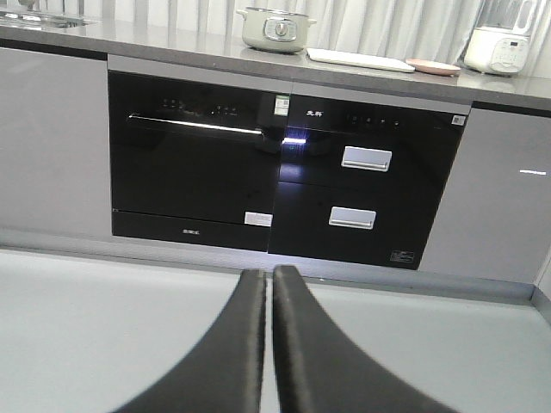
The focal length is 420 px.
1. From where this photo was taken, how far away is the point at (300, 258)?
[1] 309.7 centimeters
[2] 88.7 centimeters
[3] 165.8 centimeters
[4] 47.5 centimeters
3
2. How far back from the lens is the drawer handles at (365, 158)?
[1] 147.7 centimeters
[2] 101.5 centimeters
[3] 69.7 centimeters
1
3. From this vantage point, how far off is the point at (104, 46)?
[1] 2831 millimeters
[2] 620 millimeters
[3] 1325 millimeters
3
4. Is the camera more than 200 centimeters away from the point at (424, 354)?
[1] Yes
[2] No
2
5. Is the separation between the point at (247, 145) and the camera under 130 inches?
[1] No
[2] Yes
2
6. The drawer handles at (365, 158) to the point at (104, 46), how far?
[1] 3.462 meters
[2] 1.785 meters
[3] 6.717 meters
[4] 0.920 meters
4
